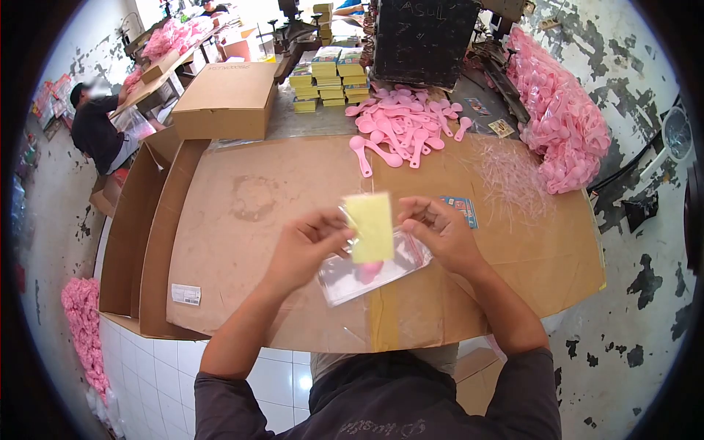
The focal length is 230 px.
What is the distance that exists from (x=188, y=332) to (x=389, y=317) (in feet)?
1.392

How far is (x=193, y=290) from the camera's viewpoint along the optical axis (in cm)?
35.5

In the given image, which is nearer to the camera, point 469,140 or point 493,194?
point 493,194

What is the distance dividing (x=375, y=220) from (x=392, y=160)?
22.0 centimetres

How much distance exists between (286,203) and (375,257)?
22.3cm

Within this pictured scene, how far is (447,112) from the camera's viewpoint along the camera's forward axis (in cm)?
53.2

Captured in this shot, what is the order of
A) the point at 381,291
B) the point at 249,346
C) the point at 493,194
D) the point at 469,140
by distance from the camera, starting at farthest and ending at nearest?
the point at 469,140 > the point at 493,194 > the point at 381,291 > the point at 249,346

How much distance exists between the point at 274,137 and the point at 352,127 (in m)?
0.199

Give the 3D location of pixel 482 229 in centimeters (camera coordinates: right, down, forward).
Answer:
(25.5, 2.4, 41.2)

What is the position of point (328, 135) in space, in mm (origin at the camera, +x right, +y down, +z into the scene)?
(-70, -197, 513)

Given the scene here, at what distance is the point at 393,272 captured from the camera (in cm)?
44.1

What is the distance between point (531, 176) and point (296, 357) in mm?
1316

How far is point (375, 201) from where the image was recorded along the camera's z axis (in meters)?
0.294

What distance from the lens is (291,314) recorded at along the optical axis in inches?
13.72

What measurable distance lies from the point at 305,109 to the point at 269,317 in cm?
51.2

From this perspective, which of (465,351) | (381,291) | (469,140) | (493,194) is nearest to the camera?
(381,291)

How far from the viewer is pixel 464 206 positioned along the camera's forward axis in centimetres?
41.5

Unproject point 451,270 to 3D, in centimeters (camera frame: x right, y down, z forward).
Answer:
(13.2, 7.4, 29.6)

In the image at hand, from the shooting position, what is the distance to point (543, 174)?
45.2 centimetres

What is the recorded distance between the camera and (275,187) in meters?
0.446

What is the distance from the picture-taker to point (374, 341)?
0.332m

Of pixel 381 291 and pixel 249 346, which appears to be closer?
pixel 249 346

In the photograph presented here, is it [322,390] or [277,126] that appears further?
[277,126]
